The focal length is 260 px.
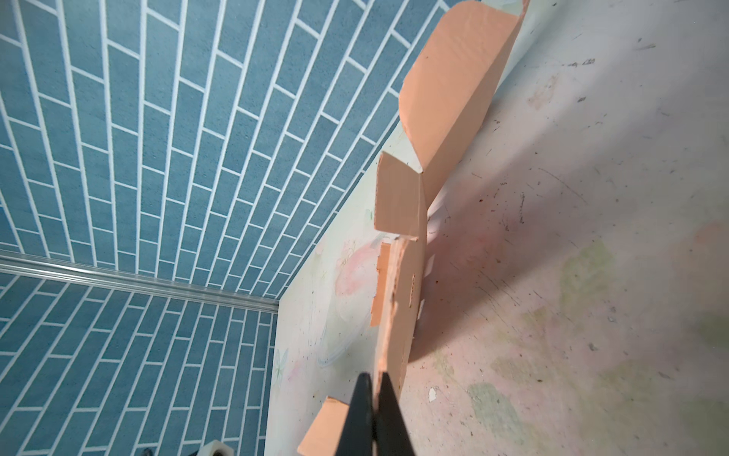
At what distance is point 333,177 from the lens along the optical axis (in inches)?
21.97

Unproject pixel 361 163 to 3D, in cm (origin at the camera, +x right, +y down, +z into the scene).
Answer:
(-2.0, -14.8, 54.2)

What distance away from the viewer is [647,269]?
154 mm

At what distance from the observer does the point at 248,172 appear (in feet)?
1.709

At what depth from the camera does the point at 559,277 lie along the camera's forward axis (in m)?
0.192

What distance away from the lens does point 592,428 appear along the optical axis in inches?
6.10

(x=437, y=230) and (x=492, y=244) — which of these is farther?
(x=437, y=230)

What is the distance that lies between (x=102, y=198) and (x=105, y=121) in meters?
0.181

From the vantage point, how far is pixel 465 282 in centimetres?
26.0

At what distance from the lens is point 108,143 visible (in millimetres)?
448

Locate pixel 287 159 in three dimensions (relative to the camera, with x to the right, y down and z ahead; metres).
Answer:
(-0.167, -0.147, 0.512)

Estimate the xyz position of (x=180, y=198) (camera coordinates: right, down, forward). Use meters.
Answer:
(-0.405, -0.079, 0.544)

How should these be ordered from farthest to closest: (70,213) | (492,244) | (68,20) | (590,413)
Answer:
1. (70,213)
2. (68,20)
3. (492,244)
4. (590,413)

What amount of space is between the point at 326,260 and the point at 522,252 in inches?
17.36

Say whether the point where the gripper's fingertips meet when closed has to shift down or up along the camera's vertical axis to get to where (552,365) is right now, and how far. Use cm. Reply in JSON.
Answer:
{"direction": "down", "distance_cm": 3.3}

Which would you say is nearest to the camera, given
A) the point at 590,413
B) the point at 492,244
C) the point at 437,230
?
the point at 590,413

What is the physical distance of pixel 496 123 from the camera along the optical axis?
28.0cm

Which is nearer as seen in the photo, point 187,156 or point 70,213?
point 187,156

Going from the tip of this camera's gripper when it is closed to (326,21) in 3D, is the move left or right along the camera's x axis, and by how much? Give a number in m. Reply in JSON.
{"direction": "left", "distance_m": 0.062}

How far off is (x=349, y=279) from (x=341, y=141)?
250 millimetres

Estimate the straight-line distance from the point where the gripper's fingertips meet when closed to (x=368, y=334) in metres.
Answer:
0.295

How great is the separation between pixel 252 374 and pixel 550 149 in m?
0.835

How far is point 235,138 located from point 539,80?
1.525ft

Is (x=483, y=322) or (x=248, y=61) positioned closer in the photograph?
(x=483, y=322)

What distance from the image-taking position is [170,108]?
0.420 meters

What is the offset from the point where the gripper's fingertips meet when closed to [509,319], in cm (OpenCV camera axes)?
(11.6, 1.2, 12.0)

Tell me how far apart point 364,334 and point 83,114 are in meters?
0.554
